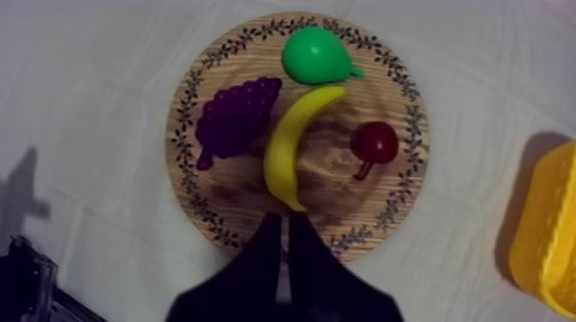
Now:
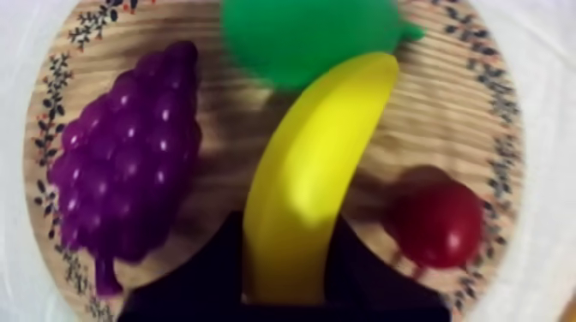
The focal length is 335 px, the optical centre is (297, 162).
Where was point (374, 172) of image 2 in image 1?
[344, 125]
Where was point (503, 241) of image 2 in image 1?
[422, 162]
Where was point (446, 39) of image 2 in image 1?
[375, 64]
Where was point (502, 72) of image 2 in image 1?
[407, 76]
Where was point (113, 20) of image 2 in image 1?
[226, 57]
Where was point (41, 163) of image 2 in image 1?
[179, 120]
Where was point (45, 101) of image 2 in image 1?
[186, 91]
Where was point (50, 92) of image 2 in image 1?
[189, 86]
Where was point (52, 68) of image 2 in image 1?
[191, 76]
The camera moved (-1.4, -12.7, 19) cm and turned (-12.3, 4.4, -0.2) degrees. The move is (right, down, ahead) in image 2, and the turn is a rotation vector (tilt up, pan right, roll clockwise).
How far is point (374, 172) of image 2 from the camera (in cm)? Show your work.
Match in image 1: (344, 125)
Lens distortion: small
With the camera's turn undone = (344, 125) rotated by (12.3, -4.4, 0.2) degrees = (320, 50)
Disparity in y = 50 - 172 = -122 px
Pixels from centre = 50 - 162 = -112 px
Depth = (focal length * move down - pixels from centre * move ahead) / disparity = (335 * (-12.7) - (-112) * 19) / (-122) = (-4254.5 - (-2128)) / (-122) = -2126.5 / (-122) = 17.4 cm
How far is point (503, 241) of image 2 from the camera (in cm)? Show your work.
Match in image 1: (422, 162)
Lens distortion: too large to triangulate
Depth by eye ≈ 17.6 cm
